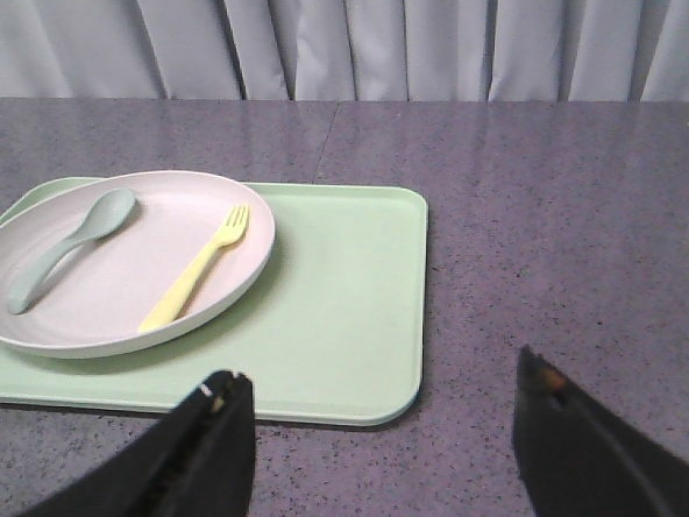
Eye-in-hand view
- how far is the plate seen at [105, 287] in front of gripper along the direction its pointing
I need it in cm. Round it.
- ~30 centimetres
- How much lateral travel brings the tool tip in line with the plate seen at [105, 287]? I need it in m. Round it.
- left by 0.21 metres
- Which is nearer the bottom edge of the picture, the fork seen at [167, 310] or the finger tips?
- the finger tips
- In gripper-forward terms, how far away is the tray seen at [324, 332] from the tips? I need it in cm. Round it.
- ~25 centimetres
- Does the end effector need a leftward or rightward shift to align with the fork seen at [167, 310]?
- left
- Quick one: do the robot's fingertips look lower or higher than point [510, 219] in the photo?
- lower
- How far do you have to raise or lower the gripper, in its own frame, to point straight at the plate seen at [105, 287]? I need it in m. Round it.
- down by 0.11 metres
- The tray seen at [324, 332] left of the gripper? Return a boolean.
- true
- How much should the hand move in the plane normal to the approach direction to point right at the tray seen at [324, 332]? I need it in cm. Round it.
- left by 4 centimetres, down by 12 centimetres
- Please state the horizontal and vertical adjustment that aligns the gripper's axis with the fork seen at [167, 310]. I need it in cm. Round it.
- left by 15 centimetres, down by 11 centimetres
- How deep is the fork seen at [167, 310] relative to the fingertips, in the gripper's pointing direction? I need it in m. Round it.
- ~0.27 metres
